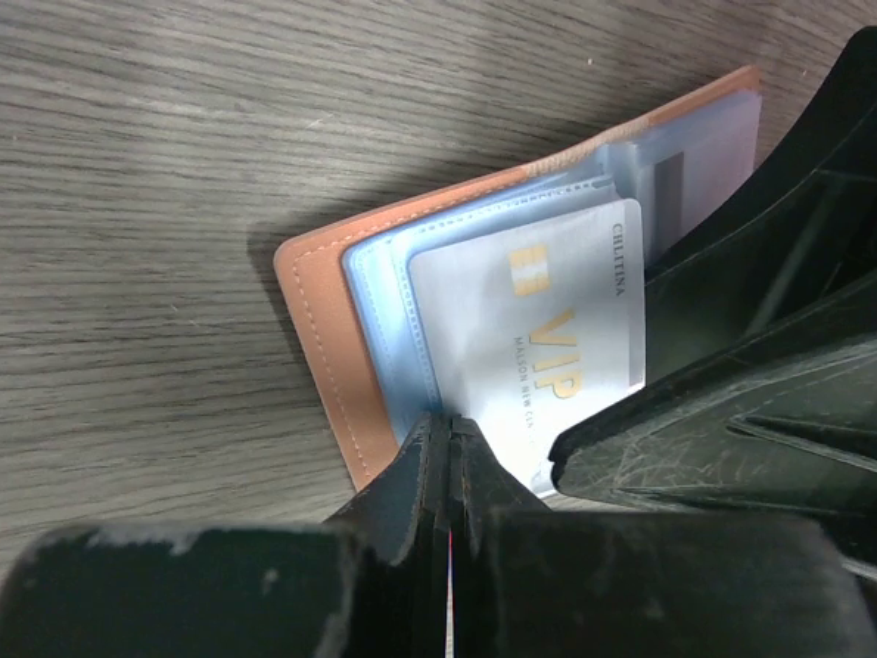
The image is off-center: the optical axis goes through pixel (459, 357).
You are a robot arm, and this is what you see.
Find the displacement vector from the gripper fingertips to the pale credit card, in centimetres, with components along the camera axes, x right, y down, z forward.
(2.1, -2.9, -1.0)

